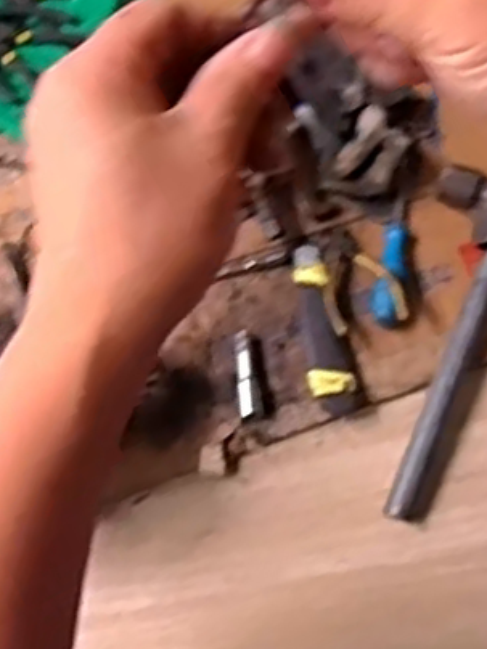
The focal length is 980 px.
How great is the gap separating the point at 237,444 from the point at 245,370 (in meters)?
0.065

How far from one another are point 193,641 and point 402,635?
0.567ft

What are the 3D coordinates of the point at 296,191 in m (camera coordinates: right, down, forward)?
(0.049, -0.123, 0.913)

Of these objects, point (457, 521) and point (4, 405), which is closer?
point (4, 405)

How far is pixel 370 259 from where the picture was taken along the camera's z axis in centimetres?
89.6

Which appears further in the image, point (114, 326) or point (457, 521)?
point (457, 521)

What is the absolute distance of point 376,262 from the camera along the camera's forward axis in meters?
0.888

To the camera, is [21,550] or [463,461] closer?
[21,550]

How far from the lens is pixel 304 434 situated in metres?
0.859

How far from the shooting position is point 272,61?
1.057 ft

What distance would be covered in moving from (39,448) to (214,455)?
55.7 cm

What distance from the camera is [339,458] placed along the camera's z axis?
2.809 feet

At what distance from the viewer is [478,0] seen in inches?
11.78

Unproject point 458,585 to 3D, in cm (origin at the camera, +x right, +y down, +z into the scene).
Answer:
(17.9, 21.8, 81.7)

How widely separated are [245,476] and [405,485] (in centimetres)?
13.7

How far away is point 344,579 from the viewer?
82.1 cm

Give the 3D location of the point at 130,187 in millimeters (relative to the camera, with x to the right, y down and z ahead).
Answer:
(-33, -41, 291)

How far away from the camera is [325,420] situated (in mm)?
863

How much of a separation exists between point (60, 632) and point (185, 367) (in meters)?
0.540

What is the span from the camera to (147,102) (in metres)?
0.307

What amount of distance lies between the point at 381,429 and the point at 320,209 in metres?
0.213
